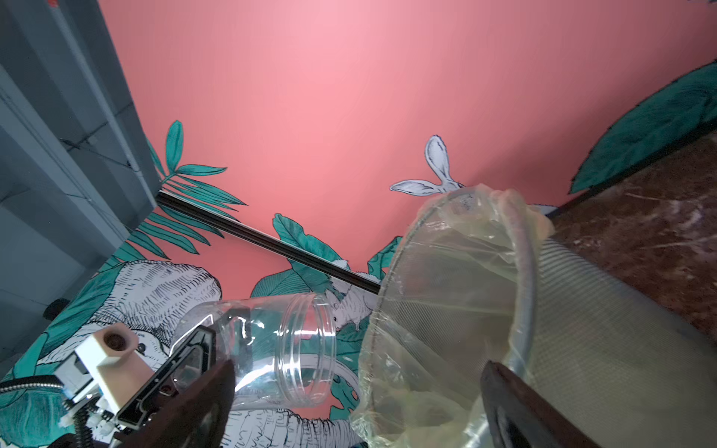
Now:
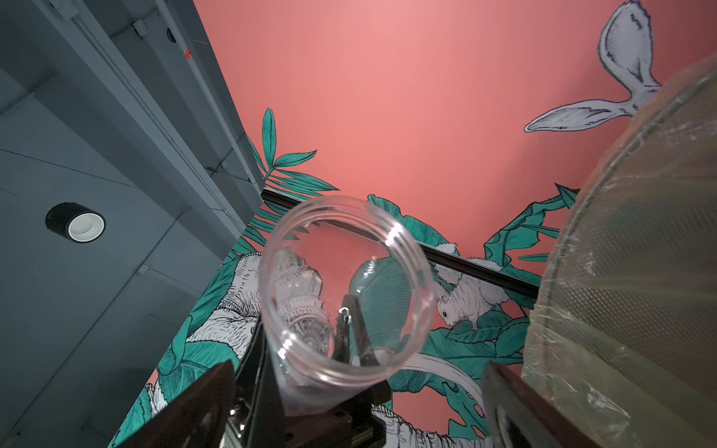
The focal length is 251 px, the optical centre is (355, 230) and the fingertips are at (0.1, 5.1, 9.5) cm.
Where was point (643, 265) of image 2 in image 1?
[423, 288]
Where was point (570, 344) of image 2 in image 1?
[385, 333]
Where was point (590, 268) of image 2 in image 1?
[400, 290]
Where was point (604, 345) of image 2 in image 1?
[401, 334]
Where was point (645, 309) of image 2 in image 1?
[422, 313]
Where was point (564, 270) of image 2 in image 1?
[388, 290]
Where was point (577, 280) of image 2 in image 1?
[394, 296]
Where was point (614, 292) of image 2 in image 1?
[412, 303]
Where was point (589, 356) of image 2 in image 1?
[392, 340]
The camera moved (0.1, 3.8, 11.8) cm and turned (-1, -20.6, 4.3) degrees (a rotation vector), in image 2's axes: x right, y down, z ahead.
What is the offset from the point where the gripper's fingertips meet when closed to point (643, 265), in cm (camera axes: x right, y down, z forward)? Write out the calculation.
Match in image 1: (423, 288)
Lens distortion: small
Corrected for the turn = (423, 288) rotated by (1, 20.6, -4.3) degrees = (540, 284)
Disparity in x = 540 − 643 = -103 px
Pixels from centre = 540 − 355 = 185 px
Depth = (focal length × move right − pixels from centre × move ahead) ÷ disparity = (251 × 0.1 − 185 × 11.8) ÷ (-103) = (25.1 − 2183) ÷ (-103) = -2157.9 ÷ (-103) = 21.0 cm
Right of the camera ≈ 24.2 cm
Down from the camera ≈ 2.7 cm
Offset = (right, down, depth) − fingertips = (24.2, 2.7, 21.0) − (0.1, 5.1, 9.5) = (24.1, -2.4, 11.5) cm
Would closing now pinch that exact spot? no
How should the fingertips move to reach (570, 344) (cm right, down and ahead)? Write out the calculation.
Match in image 1: (385, 333)
Lens distortion: small
Corrected for the turn = (385, 333) rotated by (1, 20.6, -4.3) degrees = (493, 334)
Disparity in x = 493 − 570 = -77 px
Pixels from centre = 493 − 355 = 138 px
Depth = (focal length × move right − pixels from centre × move ahead) ÷ disparity = (251 × 0.1 − 138 × 11.8) ÷ (-77) = (25.1 − 1628.4) ÷ (-77) = -1603.3 ÷ (-77) = 20.8 cm
Right of the camera ≈ 17.9 cm
Down from the camera ≈ 8.8 cm
Offset = (right, down, depth) − fingertips = (17.9, 8.8, 20.8) − (0.1, 5.1, 9.5) = (17.8, 3.7, 11.3) cm
Would closing now pinch that exact spot? no
